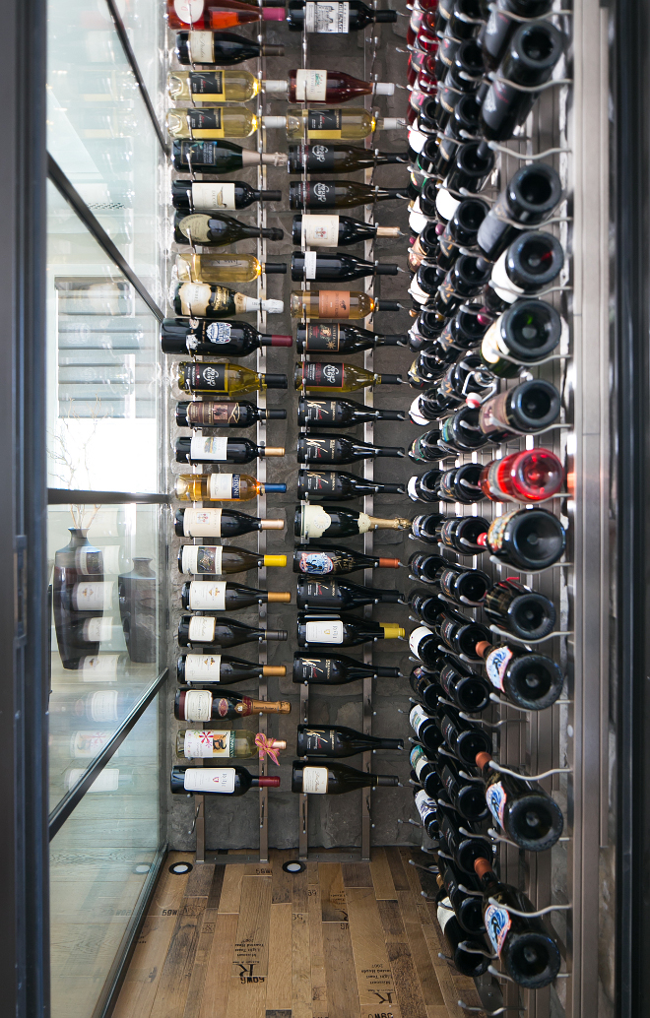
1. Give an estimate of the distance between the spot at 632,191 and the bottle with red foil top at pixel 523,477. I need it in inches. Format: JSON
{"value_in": 14.4}
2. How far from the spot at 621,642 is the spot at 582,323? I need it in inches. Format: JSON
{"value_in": 15.6}
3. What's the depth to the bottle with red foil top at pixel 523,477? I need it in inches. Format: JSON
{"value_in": 37.9}
